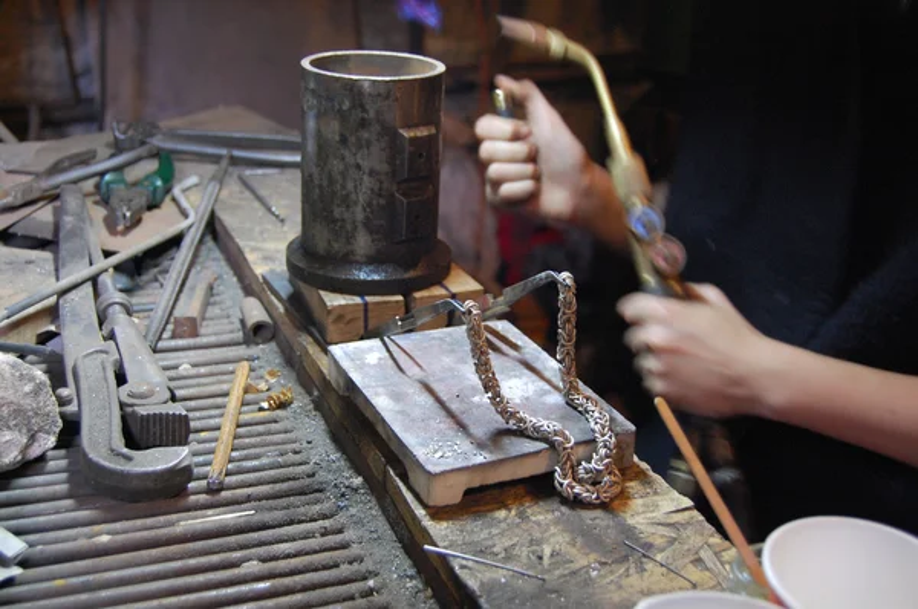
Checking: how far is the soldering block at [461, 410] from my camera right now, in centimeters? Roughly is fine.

It's roughly 102 cm from the lens.

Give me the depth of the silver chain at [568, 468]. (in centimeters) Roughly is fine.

About 98 cm from the camera.

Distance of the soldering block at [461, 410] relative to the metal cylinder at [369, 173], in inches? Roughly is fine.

It comes to 10 in.

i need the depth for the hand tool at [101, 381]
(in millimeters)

Depth: 1062 mm.

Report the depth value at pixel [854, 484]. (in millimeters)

1080 mm.

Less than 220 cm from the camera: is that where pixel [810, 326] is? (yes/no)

Yes

